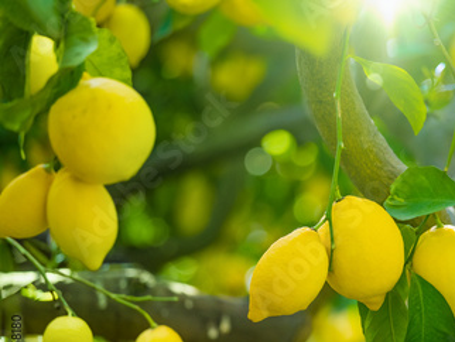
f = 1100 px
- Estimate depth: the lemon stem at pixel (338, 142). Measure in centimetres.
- 79.9 cm, roughly.
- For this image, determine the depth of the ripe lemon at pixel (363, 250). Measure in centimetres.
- Depth: 78.5 cm.
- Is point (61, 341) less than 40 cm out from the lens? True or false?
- False.
